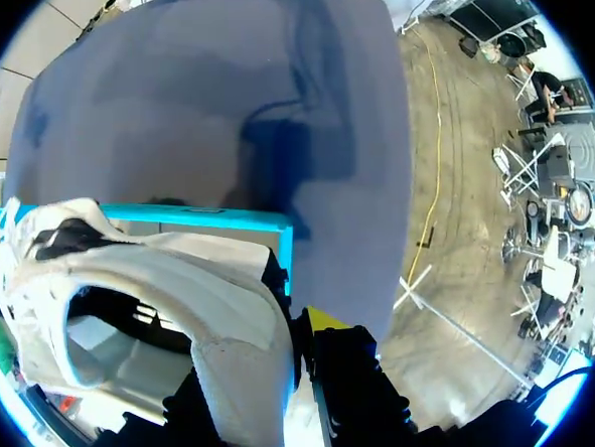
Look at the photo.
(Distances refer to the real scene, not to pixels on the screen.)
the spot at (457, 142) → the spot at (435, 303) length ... 1238 mm.
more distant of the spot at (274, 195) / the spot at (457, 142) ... The spot at (457, 142).
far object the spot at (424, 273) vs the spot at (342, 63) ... The spot at (424, 273).
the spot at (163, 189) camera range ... 315 mm.
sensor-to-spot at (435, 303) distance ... 1315 mm.
